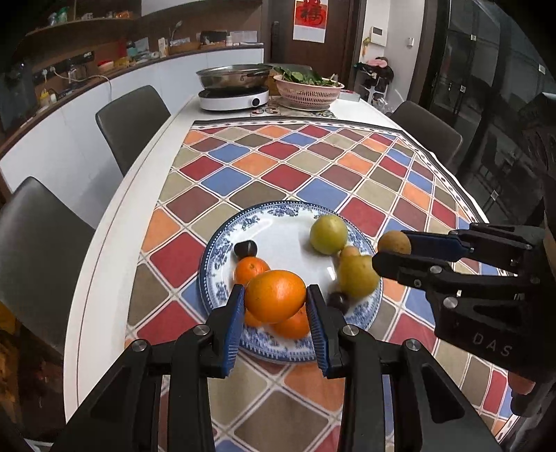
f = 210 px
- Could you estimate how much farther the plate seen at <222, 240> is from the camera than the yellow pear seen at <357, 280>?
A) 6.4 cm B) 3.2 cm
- A
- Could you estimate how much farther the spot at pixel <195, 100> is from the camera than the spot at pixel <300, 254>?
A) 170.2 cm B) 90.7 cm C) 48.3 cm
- C
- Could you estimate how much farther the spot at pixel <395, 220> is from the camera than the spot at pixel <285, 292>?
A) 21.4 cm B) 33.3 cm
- A
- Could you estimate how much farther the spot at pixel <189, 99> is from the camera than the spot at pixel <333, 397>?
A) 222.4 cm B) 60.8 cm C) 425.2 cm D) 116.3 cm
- B
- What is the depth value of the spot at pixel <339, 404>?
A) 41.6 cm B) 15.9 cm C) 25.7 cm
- B
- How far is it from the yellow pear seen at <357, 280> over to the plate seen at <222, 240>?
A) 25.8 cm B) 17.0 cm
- B
